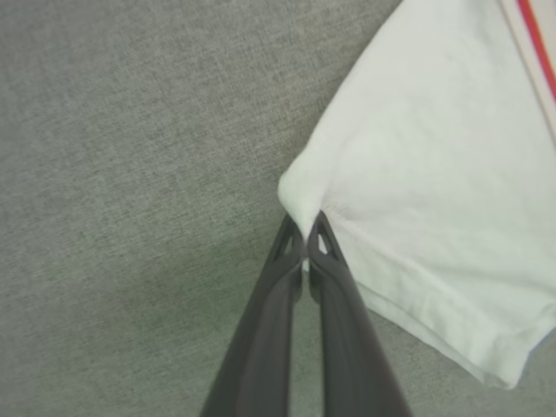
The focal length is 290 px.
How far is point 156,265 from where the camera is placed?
112mm

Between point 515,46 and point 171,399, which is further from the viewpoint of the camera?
point 171,399

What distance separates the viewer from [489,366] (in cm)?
11.3

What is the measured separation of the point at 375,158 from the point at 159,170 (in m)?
0.08

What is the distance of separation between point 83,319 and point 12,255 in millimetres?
38

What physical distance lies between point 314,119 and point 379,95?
0.03 metres

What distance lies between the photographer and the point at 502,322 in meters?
0.11

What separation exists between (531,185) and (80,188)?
6.75 inches

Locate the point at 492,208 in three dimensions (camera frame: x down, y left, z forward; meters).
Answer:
(0.000, -0.082, 0.103)

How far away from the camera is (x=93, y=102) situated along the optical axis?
103 mm

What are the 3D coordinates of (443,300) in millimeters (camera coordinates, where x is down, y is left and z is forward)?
(37, -66, 109)

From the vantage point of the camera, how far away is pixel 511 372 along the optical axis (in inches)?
4.39

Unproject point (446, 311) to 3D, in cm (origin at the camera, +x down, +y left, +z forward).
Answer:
(4.2, -6.8, 11.0)

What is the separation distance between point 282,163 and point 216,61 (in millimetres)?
43

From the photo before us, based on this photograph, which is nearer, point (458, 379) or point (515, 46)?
point (515, 46)

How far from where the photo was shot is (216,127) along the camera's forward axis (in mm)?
102

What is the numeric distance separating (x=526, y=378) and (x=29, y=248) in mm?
216

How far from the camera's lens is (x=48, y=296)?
11.7 cm

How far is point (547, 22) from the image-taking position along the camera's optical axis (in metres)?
0.09

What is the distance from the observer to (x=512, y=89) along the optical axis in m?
0.10
